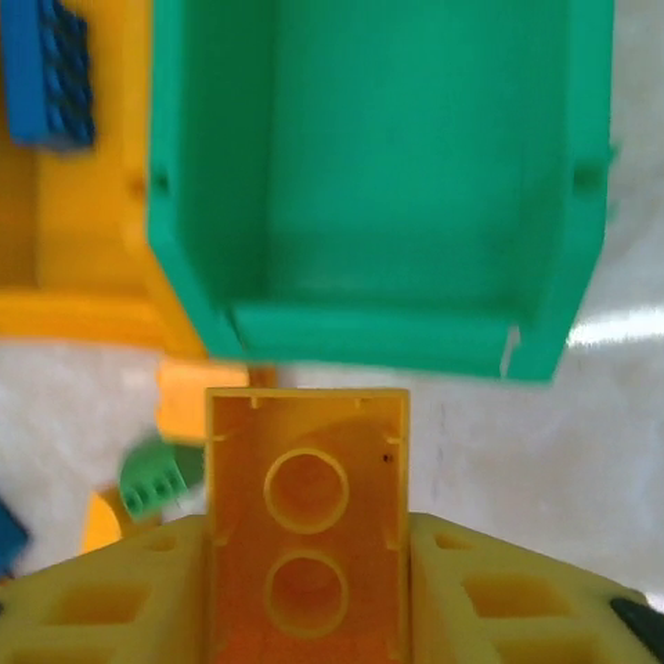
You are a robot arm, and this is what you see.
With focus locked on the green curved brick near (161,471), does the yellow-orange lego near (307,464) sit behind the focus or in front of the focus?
In front of the focus.
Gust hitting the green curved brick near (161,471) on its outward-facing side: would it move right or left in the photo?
Right.
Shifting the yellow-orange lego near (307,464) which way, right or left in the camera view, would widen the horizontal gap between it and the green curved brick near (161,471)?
Right.
